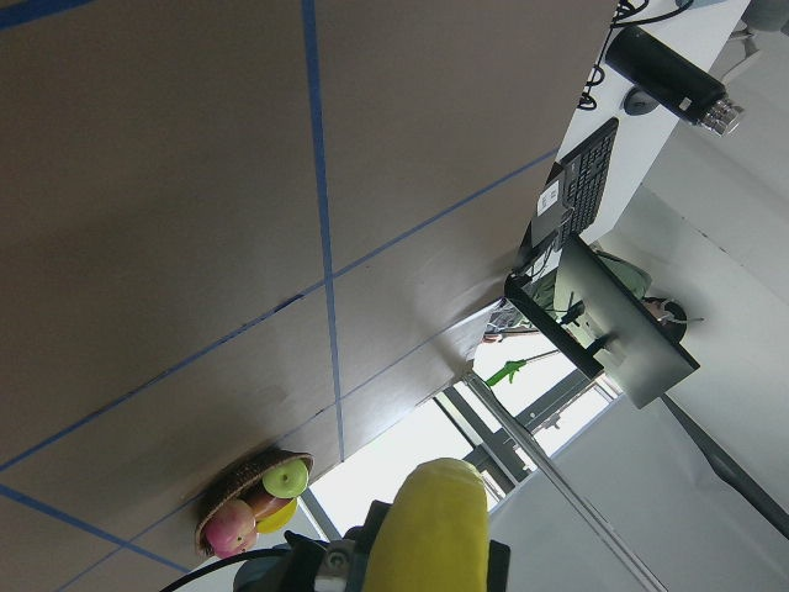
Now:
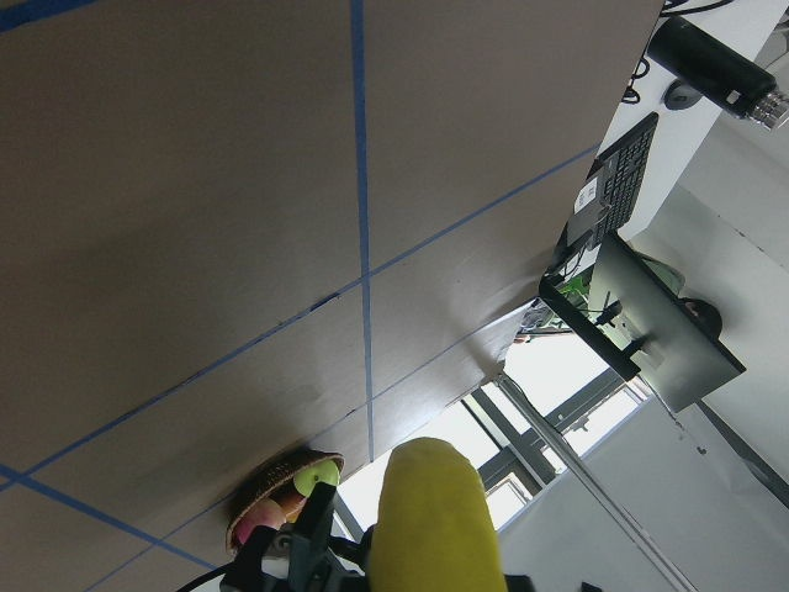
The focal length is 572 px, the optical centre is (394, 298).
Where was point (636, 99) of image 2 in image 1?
[593, 105]
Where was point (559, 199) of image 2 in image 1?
[518, 203]
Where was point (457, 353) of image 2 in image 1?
[426, 352]
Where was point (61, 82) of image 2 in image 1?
[17, 91]
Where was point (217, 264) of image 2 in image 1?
[179, 267]
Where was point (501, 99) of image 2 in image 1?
[457, 106]
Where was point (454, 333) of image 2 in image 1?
[421, 333]
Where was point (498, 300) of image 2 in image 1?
[464, 300]
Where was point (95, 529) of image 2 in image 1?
[61, 531]
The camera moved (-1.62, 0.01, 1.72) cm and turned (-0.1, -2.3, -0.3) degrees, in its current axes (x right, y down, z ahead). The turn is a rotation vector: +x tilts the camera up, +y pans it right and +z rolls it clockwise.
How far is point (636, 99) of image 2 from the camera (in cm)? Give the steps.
Match in image 1: (593, 105)
Lens distortion: small
Corrected for the turn = (593, 105) rotated by (0.1, 2.3, 0.3) degrees = (620, 102)
Disparity in x = 620 - 636 = -16 px
Pixels from centre = 620 - 394 = 226 px
Depth = (focal length * move right - pixels from centre * move ahead) / disparity = (572 * (-1.62) - 226 * 1.72) / (-16) = (-926.64 - 388.72) / (-16) = -1315.36 / (-16) = 82.2 cm
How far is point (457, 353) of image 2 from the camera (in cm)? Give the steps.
Match in image 1: (426, 352)
Lens distortion: small
Corrected for the turn = (426, 352) rotated by (0.1, 2.3, 0.3) degrees = (449, 351)
Disparity in x = 449 - 457 = -8 px, too small to triangulate
Depth by eye ≈ 110.5 cm
